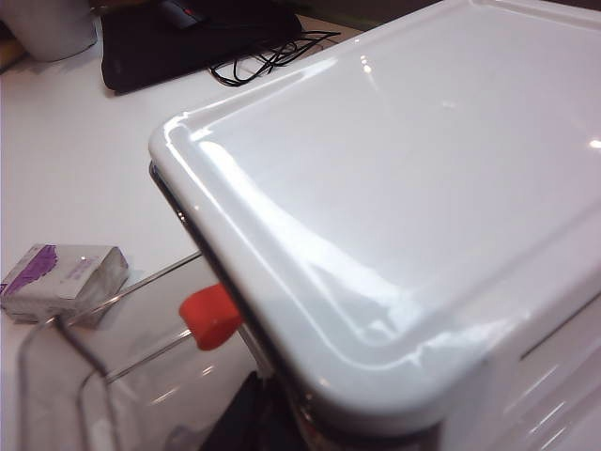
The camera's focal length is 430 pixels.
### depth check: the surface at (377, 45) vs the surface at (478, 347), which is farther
I'd go with the surface at (377, 45).

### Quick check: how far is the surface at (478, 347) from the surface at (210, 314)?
About 7.8 cm, straight-line.

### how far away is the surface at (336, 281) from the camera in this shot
Roughly 9.1 cm from the viewpoint.

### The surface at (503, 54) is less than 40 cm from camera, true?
yes

